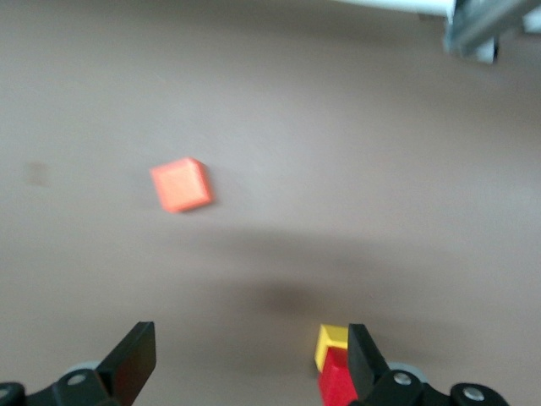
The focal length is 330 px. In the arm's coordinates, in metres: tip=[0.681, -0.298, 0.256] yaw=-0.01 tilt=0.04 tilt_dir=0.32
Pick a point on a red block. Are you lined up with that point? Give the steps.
Red block: at (333, 382)
Going straight down, the gripper lands at: (258, 239)
Error right in the image ≈ 0.077 m
Error up in the image ≈ -0.138 m
Image right, in the arm's axes = (cos(yaw), sin(yaw)) = (cos(-0.01), sin(-0.01)) = (1.000, -0.010)
Image up, in the arm's axes = (-sin(yaw), cos(yaw)) = (0.010, 1.000)
Move = error right × image right + error up × image up = 0.077 × (1.000, -0.010) + (-0.138) × (0.010, 1.000) = (0.076, -0.139) m
Goal = tip + move = (0.681, -0.298) + (0.076, -0.139) = (0.757, -0.437) m
Length of the move = √(0.076² + (-0.139)²) = 0.158 m
Lined up (within 0.02 m)? 0.158 ≥ 0.02, so no
